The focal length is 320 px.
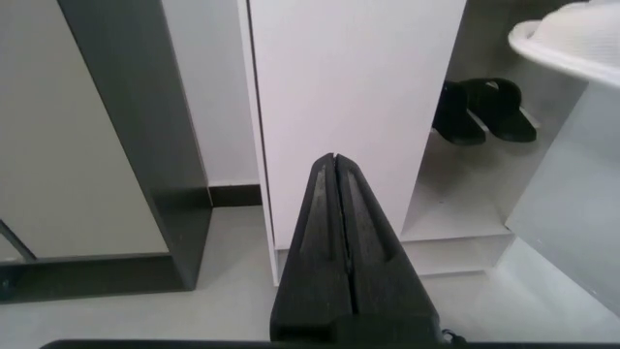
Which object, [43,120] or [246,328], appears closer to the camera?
[43,120]

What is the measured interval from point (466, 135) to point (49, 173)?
0.618 m

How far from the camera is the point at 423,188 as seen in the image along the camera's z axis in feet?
2.257

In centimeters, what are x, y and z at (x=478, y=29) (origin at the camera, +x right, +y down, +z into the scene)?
(33.0, -29.2, 60.5)

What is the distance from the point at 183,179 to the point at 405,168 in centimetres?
42.9

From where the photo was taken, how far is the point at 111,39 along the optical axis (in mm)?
396

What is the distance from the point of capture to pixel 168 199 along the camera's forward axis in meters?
0.553

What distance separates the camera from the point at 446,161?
0.750 metres

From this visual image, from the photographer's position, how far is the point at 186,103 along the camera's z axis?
667 millimetres

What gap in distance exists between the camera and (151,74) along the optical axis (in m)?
0.507

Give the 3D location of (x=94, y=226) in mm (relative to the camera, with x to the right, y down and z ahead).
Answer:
(-355, 78, 515)

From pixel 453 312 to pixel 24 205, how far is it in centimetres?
77.6

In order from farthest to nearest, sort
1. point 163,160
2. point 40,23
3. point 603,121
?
1. point 163,160
2. point 603,121
3. point 40,23

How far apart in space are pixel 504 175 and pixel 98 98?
2.271ft

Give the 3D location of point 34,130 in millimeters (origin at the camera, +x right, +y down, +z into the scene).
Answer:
(-358, -64, 404)

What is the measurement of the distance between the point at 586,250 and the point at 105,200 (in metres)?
0.757

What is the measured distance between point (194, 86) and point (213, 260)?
38.5 centimetres

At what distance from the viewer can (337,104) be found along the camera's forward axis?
41.3cm

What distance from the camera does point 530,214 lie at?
55.3cm

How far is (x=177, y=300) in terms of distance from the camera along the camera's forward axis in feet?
2.113

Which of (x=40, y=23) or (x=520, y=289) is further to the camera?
(x=520, y=289)

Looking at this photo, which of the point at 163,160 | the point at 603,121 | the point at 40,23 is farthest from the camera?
the point at 163,160
